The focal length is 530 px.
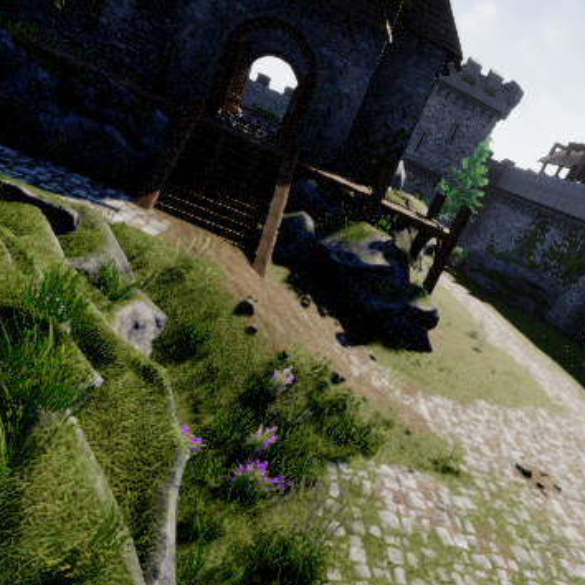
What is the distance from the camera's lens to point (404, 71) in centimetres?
2126

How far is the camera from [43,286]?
5502 millimetres

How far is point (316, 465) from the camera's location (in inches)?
369

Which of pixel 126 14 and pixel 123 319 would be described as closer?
pixel 123 319

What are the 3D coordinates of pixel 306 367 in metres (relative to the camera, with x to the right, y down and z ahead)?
(0.35, 1.69, 11.70)

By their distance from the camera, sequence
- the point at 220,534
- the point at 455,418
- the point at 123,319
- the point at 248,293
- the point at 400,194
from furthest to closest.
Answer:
the point at 400,194 > the point at 455,418 > the point at 248,293 > the point at 123,319 > the point at 220,534

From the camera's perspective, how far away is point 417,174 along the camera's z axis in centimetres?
5382

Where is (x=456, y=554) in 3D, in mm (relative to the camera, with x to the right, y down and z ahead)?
(2796, 4463, 8406)

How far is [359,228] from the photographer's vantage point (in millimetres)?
15766

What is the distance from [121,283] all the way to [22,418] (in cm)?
436

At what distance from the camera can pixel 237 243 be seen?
13756 millimetres

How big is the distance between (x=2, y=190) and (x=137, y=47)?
13.8m

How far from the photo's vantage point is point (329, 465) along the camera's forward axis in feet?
31.1

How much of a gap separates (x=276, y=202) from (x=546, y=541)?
34.9 feet

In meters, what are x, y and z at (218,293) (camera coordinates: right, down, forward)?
(-1.48, 0.05, 11.48)

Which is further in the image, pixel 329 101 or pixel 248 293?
pixel 329 101

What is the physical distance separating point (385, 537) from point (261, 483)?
2.24 m

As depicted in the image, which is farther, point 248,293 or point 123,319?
point 248,293

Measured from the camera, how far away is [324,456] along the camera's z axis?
31.8 ft

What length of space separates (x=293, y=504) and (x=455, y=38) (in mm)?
19254

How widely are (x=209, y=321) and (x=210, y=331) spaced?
239 millimetres

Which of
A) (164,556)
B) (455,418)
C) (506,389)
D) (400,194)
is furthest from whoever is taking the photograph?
(400,194)

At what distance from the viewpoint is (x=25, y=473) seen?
4.70 metres
